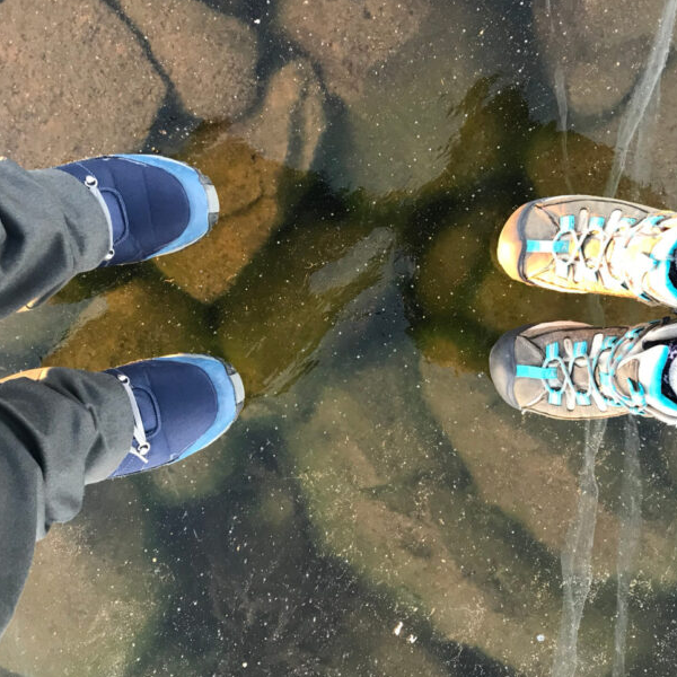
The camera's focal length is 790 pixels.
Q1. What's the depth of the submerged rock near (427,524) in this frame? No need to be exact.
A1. about 93cm

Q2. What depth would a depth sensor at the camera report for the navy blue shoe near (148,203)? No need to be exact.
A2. about 83cm

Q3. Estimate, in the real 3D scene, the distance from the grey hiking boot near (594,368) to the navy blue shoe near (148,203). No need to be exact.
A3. about 51cm

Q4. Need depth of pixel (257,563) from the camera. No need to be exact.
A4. about 93cm

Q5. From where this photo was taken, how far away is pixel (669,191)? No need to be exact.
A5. about 90cm

